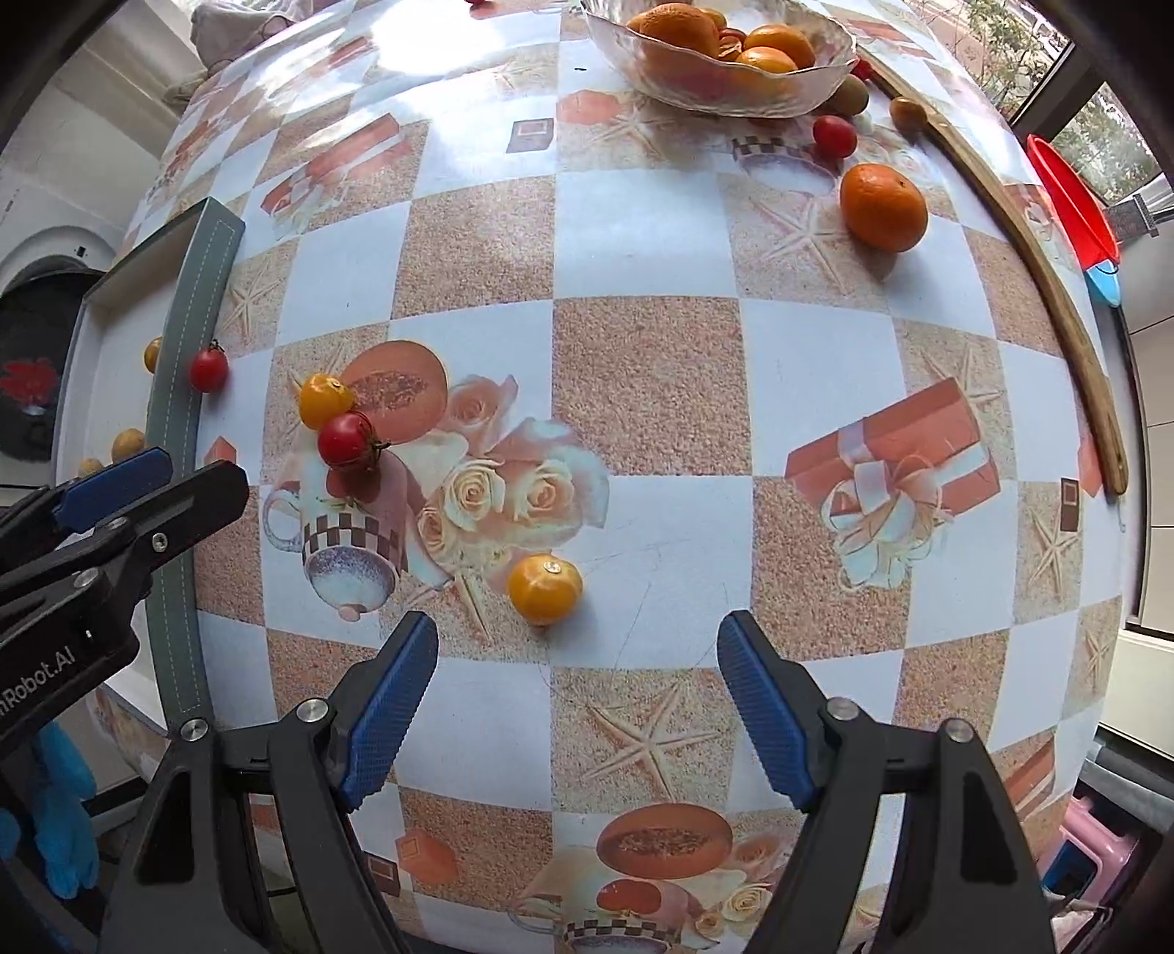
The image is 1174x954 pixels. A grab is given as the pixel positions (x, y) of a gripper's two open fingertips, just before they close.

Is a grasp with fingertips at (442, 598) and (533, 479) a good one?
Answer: No

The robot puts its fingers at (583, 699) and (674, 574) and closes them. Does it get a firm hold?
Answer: No

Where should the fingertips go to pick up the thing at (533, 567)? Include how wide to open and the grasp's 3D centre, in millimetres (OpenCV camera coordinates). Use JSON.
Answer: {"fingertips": [[504, 531], [590, 635]], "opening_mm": 43, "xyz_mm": [-9, 26, 142]}

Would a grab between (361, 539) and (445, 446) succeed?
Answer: No

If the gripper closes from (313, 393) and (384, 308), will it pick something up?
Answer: No

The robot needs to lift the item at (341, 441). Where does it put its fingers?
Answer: [[313, 470], [383, 385]]

